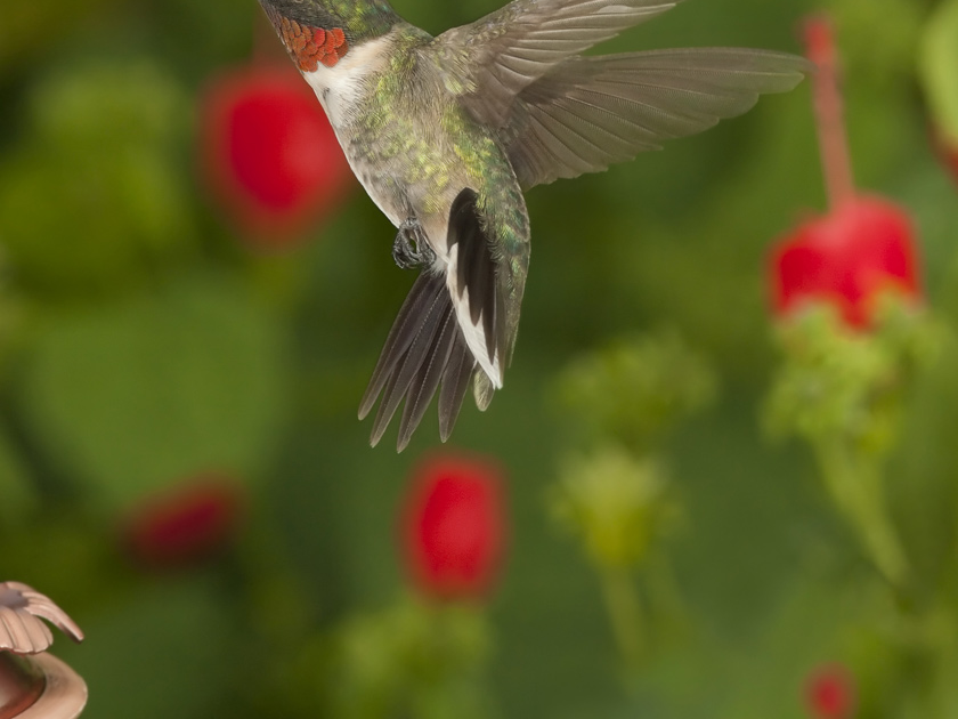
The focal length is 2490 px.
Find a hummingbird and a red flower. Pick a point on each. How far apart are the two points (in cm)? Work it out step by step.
Hummingbird: at (490, 128), depth ≈ 29.2 cm
Red flower: at (849, 225), depth ≈ 42.8 cm
Offset across the image ≈ 6.9 cm
Depth offset = 42.8 - 29.2 = 13.6 cm
Total distance = √(offset across the image² + depth offset²) = √(6.9² + 13.6²) = 15.3 cm
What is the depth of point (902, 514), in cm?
48.4
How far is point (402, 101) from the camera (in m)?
0.276
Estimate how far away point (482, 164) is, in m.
0.288
